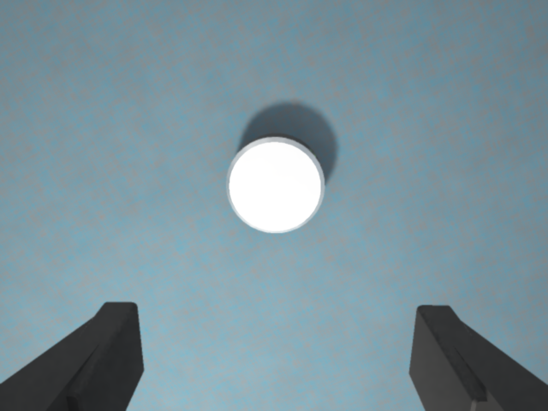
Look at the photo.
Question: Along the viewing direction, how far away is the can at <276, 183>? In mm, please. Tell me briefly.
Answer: Approximately 352 millimetres.

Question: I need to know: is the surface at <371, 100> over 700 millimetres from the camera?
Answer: no

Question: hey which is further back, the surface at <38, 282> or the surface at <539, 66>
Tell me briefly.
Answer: The surface at <38, 282> sits farther back.

